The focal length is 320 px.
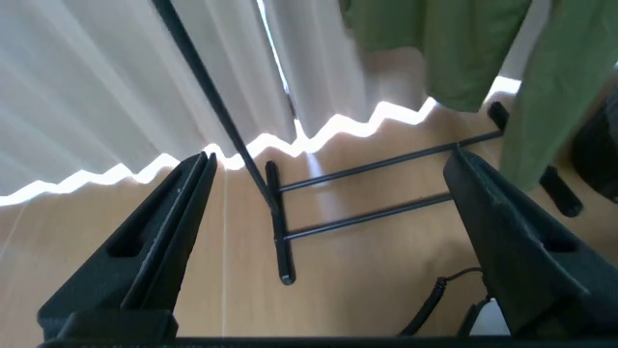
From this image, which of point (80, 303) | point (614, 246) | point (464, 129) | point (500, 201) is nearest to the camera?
point (80, 303)

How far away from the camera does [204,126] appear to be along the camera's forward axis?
0.890 m

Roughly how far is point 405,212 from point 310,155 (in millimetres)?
321

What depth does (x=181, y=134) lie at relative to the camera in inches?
35.53

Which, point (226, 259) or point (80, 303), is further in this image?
point (226, 259)

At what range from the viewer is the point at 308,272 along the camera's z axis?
74.8 cm

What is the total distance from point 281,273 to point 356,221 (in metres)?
0.228

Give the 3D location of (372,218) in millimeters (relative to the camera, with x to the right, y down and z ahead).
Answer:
(165, 108, 798)

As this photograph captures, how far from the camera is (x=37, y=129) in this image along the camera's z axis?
2.667ft

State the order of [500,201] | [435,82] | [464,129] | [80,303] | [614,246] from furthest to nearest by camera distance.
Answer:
[464,129] > [614,246] > [435,82] > [500,201] > [80,303]

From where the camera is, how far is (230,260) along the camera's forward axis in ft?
2.554

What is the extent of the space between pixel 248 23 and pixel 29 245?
34.85 inches

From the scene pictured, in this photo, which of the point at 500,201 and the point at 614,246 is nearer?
the point at 500,201

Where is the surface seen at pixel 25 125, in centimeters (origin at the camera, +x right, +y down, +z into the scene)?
(-74.6, -13.7, 80.0)

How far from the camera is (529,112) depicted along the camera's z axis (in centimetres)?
38.3

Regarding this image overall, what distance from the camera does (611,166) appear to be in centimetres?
68.2

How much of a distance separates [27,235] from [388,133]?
111.6 centimetres

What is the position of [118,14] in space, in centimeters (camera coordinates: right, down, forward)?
(-39.2, -33.4, 62.7)

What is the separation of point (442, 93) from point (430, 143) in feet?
1.297

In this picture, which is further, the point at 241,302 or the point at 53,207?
the point at 53,207

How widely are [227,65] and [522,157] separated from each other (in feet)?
2.150

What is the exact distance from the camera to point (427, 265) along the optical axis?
725 millimetres

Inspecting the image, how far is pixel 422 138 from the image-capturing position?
0.907 meters
